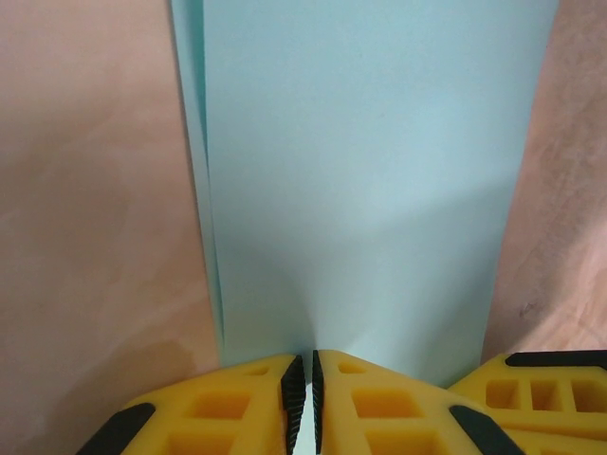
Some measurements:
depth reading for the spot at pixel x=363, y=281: 8.5 centimetres.
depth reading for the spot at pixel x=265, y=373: 7.5 centimetres.
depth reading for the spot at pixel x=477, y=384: 12.0 centimetres.
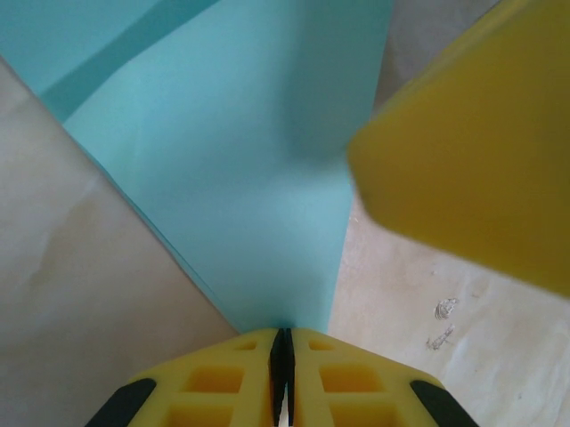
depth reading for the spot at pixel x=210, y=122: 8.1 centimetres.
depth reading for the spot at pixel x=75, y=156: 7.2 centimetres.
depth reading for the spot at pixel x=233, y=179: 8.4 centimetres.
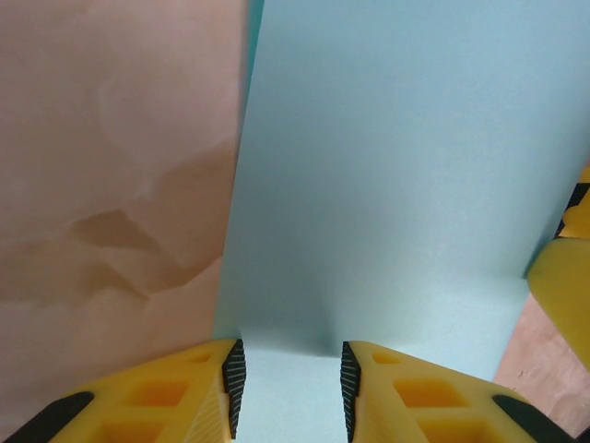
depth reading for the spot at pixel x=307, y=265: 9.3 centimetres.
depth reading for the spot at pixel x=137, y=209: 6.9 centimetres.
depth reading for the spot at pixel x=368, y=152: 8.9 centimetres.
